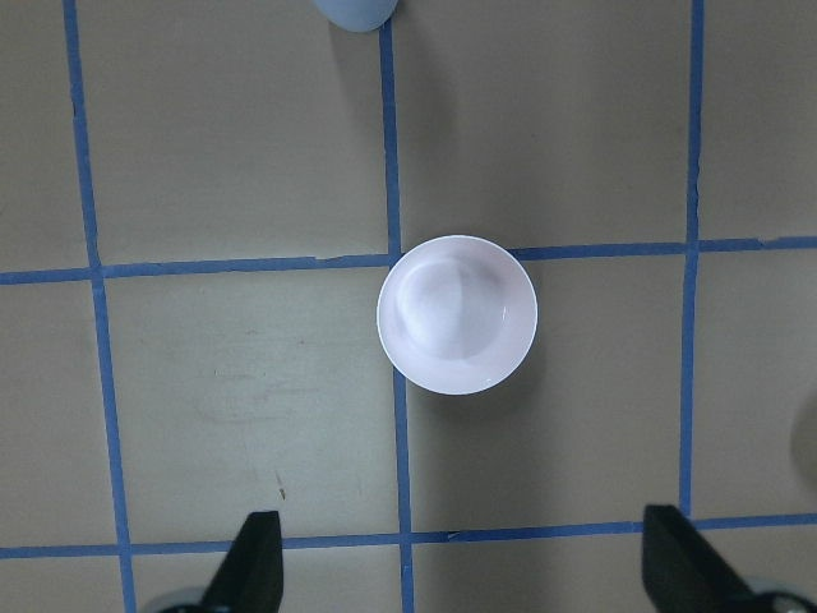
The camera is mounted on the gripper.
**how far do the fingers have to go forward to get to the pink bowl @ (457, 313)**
Close to 0.320 m.

